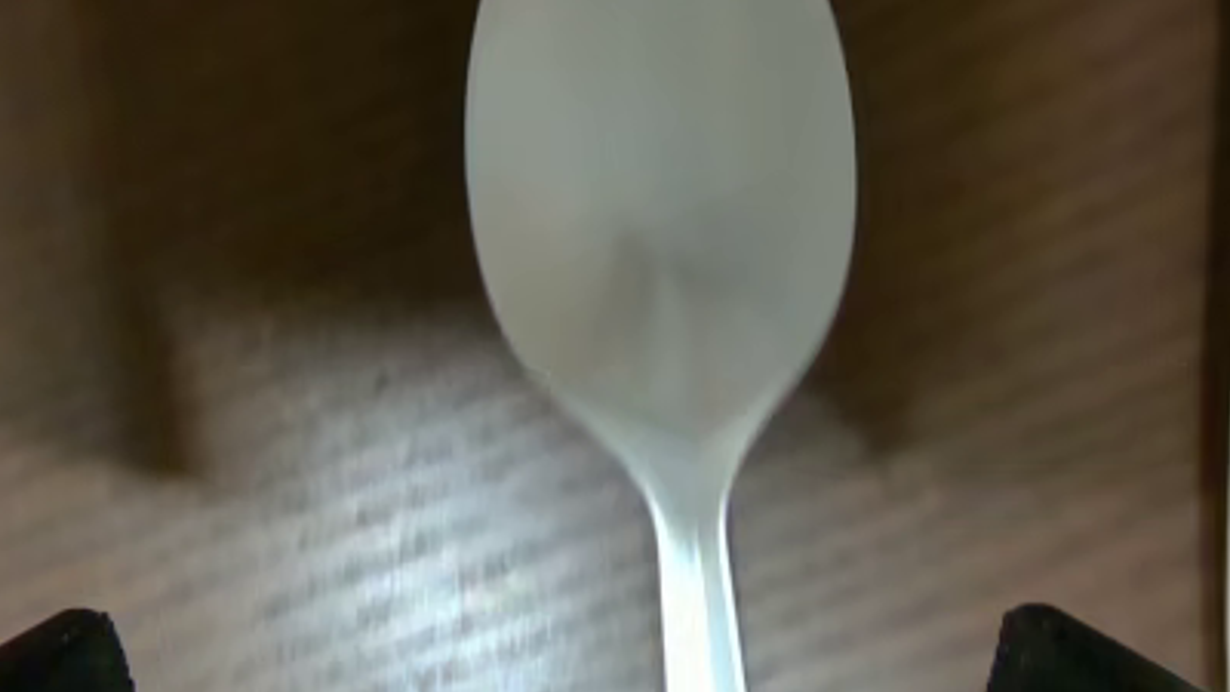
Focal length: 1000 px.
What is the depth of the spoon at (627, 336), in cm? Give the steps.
Physical span ≈ 3.4 cm
Edge pixels: (508, 336), (822, 336)
Span in the image = 822 - 508 = 314 px
Depth = focal length × physical span / span in the image = 1000 × 3.4 / 314 = 10.8 cm
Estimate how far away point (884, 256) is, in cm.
10.7
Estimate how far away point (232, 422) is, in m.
0.112
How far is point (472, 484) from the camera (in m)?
0.114
